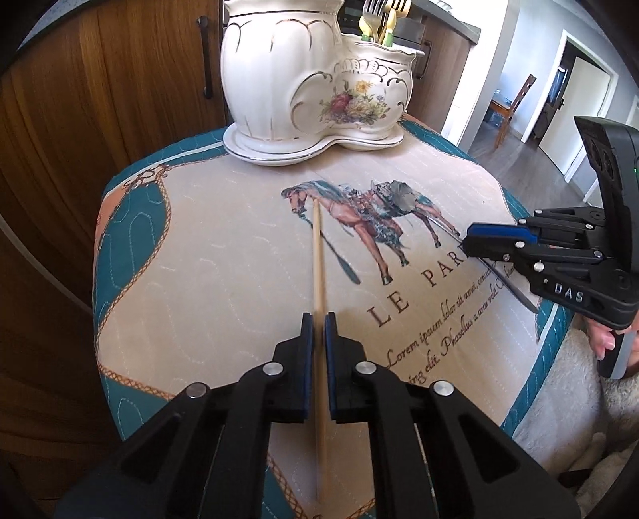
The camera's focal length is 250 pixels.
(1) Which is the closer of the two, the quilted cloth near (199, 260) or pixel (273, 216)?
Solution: The nearer one is the quilted cloth near (199, 260).
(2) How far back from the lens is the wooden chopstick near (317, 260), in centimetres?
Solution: The wooden chopstick near (317, 260) sits about 15.6 cm away.
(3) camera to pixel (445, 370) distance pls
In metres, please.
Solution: I'd estimate 0.121 m.
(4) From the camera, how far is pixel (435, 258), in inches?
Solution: 6.6 in, roughly.
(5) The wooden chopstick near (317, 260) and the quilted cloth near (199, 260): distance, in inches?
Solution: 3.0 in
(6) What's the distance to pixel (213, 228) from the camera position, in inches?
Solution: Pixel (213, 228) sits about 6.4 in away.
